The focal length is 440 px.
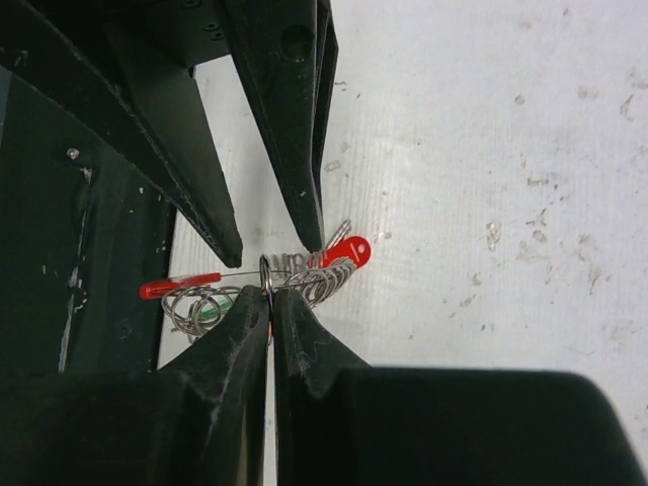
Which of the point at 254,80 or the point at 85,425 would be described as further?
the point at 254,80

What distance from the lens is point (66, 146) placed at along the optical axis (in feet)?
1.00

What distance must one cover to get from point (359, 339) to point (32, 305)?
0.23m

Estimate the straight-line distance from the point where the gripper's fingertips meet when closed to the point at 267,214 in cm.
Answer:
17.1

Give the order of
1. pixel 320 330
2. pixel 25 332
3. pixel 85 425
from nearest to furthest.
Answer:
pixel 85 425
pixel 320 330
pixel 25 332

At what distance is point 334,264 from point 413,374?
0.27 meters

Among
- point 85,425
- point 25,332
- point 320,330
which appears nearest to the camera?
point 85,425

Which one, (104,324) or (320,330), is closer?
(320,330)

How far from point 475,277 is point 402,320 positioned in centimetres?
6.0

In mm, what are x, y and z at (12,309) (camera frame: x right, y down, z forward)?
(-223, 48, 292)

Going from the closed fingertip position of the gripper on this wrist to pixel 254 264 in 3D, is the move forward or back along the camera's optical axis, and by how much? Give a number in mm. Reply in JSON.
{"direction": "forward", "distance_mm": 160}

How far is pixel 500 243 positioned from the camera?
0.32 meters

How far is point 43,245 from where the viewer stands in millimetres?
297

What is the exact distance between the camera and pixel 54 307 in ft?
0.97

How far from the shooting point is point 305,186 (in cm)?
13.6

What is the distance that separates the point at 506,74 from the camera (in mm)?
334

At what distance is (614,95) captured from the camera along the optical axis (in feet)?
1.11

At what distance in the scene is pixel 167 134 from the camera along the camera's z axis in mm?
122

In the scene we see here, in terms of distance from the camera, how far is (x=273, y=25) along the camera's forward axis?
9.8cm

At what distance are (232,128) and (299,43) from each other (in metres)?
0.22

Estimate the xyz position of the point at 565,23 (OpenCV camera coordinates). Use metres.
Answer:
(0.177, -0.162, 0.340)

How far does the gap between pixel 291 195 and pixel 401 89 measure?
0.22 metres

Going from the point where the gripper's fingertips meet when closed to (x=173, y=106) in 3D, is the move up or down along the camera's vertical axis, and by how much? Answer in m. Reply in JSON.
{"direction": "up", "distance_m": 0.061}

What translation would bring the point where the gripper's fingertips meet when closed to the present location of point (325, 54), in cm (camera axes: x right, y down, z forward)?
(1.9, -8.6, 1.0)

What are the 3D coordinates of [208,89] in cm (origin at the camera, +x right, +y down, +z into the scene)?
(-8.6, -11.3, 31.7)

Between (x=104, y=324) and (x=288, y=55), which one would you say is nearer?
(x=288, y=55)

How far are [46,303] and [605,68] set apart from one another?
440mm
